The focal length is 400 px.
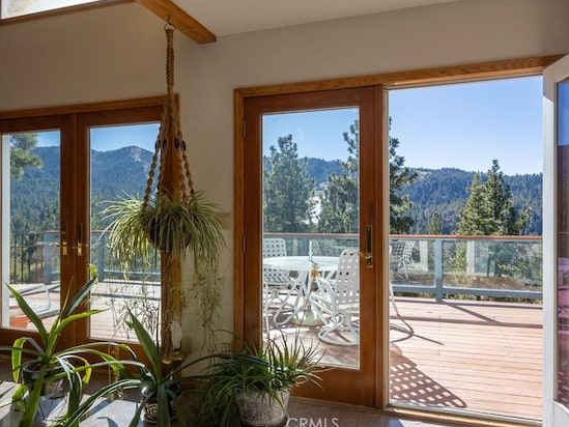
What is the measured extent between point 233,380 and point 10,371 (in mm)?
2133

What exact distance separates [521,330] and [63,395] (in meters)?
4.31

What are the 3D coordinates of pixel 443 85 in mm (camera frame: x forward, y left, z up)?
(2651, -1036, 836)

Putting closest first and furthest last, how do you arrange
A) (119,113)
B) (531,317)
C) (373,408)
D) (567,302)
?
(567,302)
(373,408)
(119,113)
(531,317)

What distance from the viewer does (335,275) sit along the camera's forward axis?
282 cm

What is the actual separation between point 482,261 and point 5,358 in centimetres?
508

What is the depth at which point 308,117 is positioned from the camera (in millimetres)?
2858

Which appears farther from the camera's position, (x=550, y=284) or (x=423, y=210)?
(x=423, y=210)

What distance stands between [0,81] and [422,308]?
5090 mm

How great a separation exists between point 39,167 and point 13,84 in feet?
2.57

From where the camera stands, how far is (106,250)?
335cm

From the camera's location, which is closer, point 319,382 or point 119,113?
point 319,382

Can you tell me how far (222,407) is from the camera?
91.1 inches

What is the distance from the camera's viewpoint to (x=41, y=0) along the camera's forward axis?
3.60 meters

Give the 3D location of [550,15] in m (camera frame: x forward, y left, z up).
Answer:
(2.36, -1.55, 1.15)

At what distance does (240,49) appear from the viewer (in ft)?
9.64

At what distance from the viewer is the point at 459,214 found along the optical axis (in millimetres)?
5055

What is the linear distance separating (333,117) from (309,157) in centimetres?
32

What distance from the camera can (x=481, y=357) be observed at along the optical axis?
3.65 meters

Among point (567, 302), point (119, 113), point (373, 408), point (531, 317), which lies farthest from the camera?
point (531, 317)

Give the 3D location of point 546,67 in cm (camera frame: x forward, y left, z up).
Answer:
(235, -151, 84)

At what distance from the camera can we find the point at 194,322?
3.02 metres

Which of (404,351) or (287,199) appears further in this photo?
(404,351)
